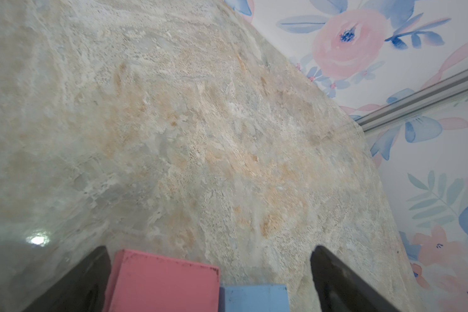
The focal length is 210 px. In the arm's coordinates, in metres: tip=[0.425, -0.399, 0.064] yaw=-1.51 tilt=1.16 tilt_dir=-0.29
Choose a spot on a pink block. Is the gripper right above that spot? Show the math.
Pink block: at (156, 286)
Spot straight below the gripper: (174, 258)
Offset right in the image ≈ -0.009 m
Offset up in the image ≈ -0.012 m
Image right, in the arm's axes = (cos(yaw), sin(yaw)) = (cos(-1.51), sin(-1.51)) = (0.061, -0.998)
Image up, in the arm's axes = (-sin(yaw), cos(yaw)) = (0.998, 0.061)
Move = offset right * image right + offset up * image up = -0.009 * (0.061, -0.998) + (-0.012) * (0.998, 0.061) = (-0.013, 0.008) m
Target = tip + move = (0.425, -0.399) + (-0.013, 0.008) = (0.412, -0.391) m
Length of the move = sqrt((-0.013)^2 + 0.008^2) = 0.015 m
Lined up (within 0.02 m)? 0.015 < 0.02, so yes
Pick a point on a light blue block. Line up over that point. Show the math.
Light blue block: at (244, 301)
Spot straight below the gripper: (174, 258)
Offset right in the image ≈ 0.052 m
Offset up in the image ≈ -0.021 m
Image right, in the arm's axes = (cos(yaw), sin(yaw)) = (cos(-1.51), sin(-1.51)) = (0.061, -0.998)
Image up, in the arm's axes = (-sin(yaw), cos(yaw)) = (0.998, 0.061)
Move = offset right * image right + offset up * image up = 0.052 * (0.061, -0.998) + (-0.021) * (0.998, 0.061) = (-0.018, -0.053) m
Target = tip + move = (0.425, -0.399) + (-0.018, -0.053) = (0.407, -0.452) m
Length of the move = sqrt((-0.018)^2 + (-0.053)^2) = 0.056 m
Lined up before the move (within 0.02 m)? 0.056 >= 0.02, so no
